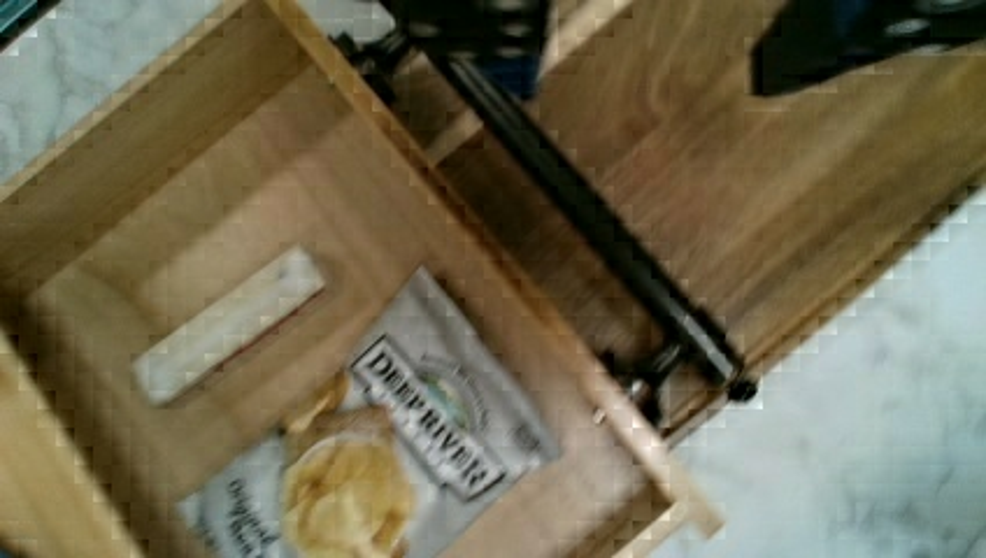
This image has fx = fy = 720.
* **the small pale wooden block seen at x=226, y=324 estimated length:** 116 mm
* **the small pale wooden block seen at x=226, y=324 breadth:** 29 mm
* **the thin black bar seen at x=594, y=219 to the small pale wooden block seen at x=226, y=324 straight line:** 210 mm
